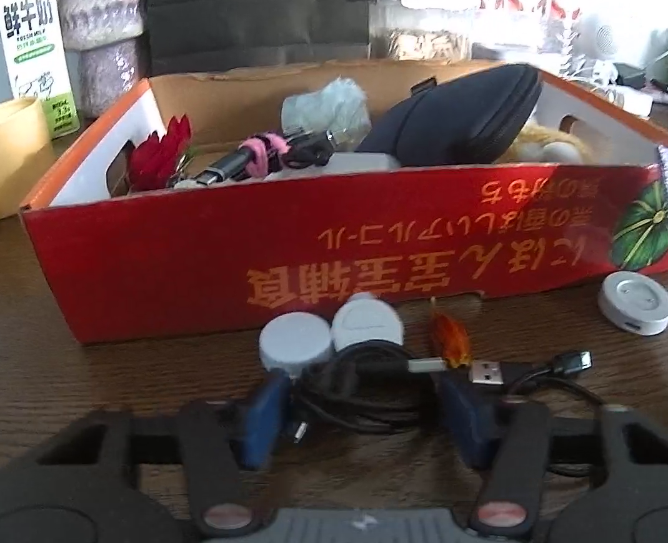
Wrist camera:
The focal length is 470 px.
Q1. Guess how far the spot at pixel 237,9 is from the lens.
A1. Somewhere near 0.46 m.

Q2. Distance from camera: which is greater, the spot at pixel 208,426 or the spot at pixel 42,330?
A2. The spot at pixel 42,330, by depth.

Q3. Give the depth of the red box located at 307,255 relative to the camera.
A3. Estimated at 0.18 m.

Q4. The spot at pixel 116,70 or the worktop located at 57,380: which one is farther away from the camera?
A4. I think the spot at pixel 116,70.

